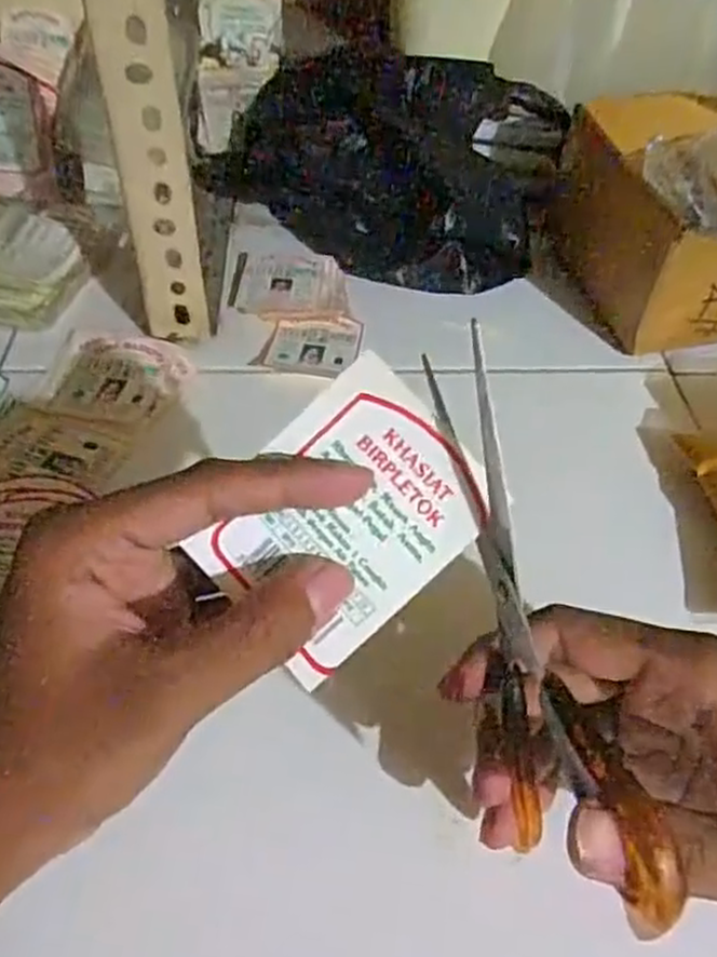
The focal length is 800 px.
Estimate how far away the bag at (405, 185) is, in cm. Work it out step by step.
Edges: (194, 165), (558, 163)
Physical size ≈ 25.4 cm
Size in the image = √((558 - 194)² + (165 - 163)²) = 364 px
Depth = focal length × physical size / size in the image = 800 × 25.4 / 364 = 55.8 cm
